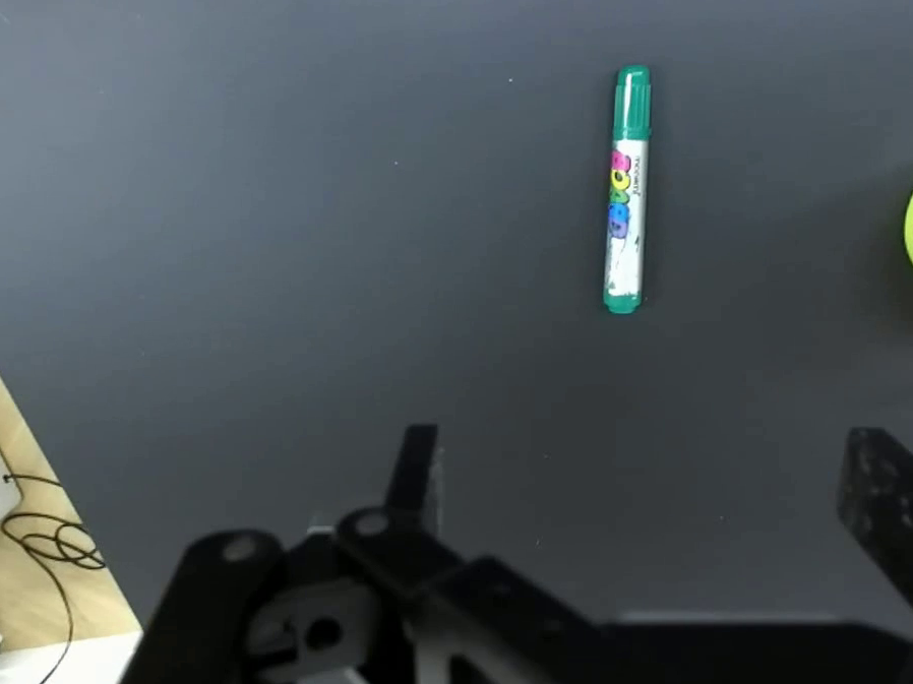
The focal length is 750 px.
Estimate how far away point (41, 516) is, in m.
1.439
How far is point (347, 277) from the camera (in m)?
0.407
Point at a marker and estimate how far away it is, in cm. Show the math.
Location: (630, 129)
Endpoints: (621, 313), (634, 65)
Size in pixels = √((634 − 621)² + (313 − 65)²) = 248 px
True size ≈ 11.9 cm
Depth = focal length × true size ÷ size in pixels = 750 × 11.9 ÷ 248 = 36.0 cm
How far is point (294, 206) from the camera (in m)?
0.394
